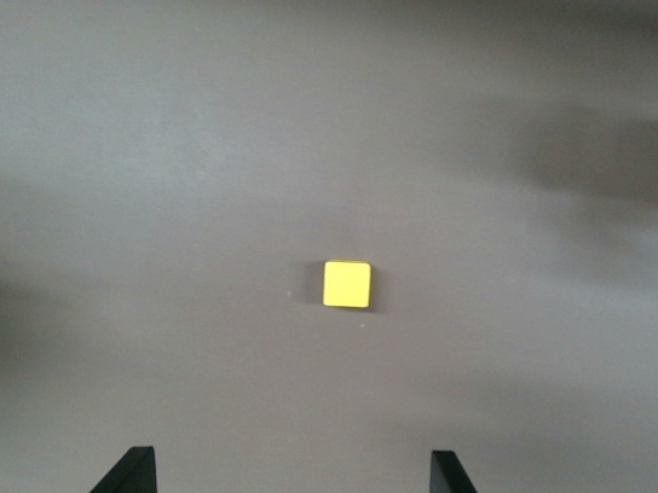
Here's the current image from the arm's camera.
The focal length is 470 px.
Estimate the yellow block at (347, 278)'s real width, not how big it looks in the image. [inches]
Approx. 2.0 inches
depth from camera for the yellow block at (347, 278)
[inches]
Approx. 20.7 inches
